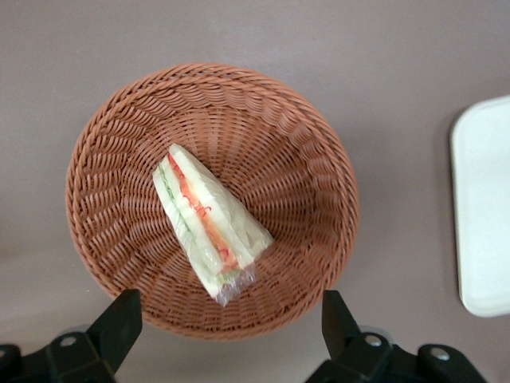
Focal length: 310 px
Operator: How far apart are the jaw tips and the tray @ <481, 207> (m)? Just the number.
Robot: 0.338
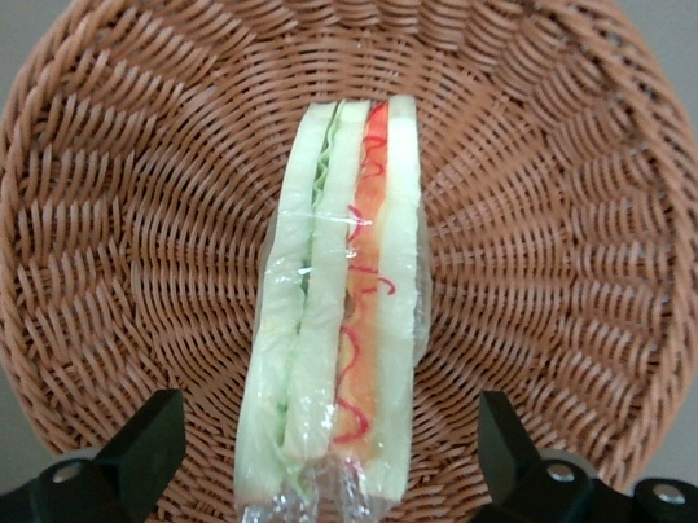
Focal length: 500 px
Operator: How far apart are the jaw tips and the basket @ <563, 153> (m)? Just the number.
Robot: 0.146
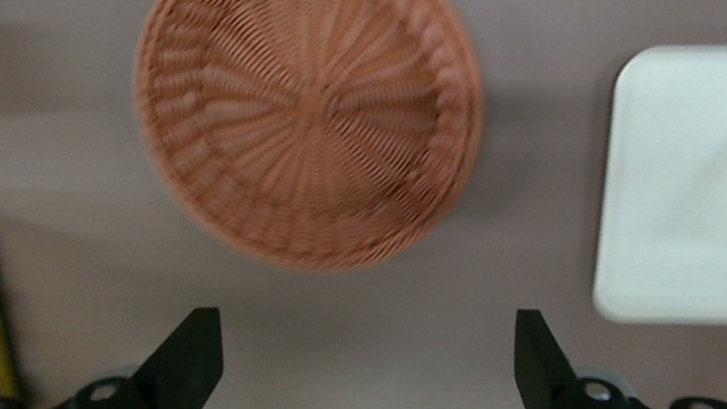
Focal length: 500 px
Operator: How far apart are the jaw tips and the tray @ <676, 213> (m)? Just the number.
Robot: 0.407
